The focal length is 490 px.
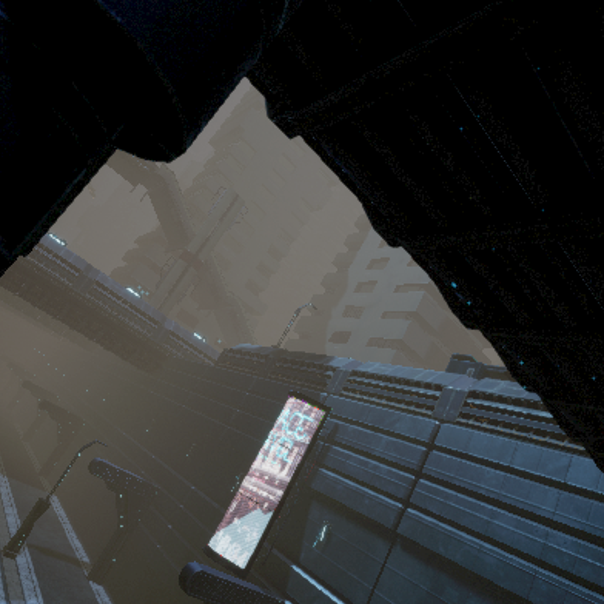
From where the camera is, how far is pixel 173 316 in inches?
2401

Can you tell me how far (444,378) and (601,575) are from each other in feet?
26.3

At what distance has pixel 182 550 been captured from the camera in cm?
2110

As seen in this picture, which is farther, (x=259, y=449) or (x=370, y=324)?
(x=370, y=324)

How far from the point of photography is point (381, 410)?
17.6m

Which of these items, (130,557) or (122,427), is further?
(122,427)

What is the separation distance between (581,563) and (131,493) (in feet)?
68.3

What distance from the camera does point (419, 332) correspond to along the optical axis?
42.6 m

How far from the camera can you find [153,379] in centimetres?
3560

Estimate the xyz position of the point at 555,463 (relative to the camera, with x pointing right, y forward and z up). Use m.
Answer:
(6.46, 12.09, -4.12)

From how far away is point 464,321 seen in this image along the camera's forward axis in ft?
16.0

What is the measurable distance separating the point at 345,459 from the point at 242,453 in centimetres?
663

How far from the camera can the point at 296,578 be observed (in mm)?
15838

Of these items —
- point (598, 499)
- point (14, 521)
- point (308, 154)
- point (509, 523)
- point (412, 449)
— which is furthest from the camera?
point (308, 154)

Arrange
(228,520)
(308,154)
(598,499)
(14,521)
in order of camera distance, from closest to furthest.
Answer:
(598,499) < (228,520) < (14,521) < (308,154)

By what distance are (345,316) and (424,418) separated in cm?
3400

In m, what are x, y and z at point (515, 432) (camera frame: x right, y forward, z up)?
(6.16, 13.76, -3.77)

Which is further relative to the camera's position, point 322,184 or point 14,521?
point 322,184

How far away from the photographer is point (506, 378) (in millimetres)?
18855

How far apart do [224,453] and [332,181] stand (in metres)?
59.6

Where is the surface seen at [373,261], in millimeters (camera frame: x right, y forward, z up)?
(7835, 52748, 4275)

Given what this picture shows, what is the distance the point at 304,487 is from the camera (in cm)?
1841

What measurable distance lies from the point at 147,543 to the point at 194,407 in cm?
734
